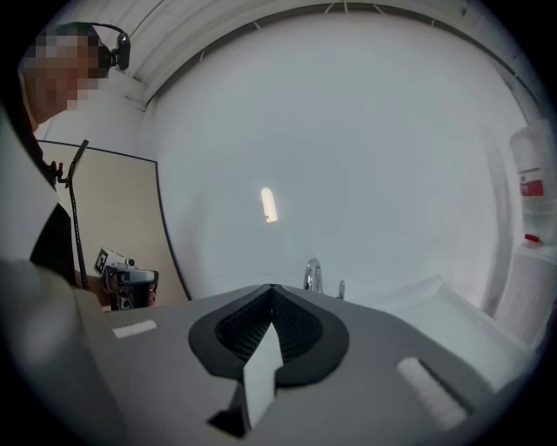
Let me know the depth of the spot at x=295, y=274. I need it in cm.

47.6 cm

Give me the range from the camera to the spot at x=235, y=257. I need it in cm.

56.1 cm

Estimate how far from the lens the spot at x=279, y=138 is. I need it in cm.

47.8 cm

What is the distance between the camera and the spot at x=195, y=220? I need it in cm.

63.1 cm

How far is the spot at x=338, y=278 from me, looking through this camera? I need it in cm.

43.0 cm

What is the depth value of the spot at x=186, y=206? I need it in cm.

65.2 cm

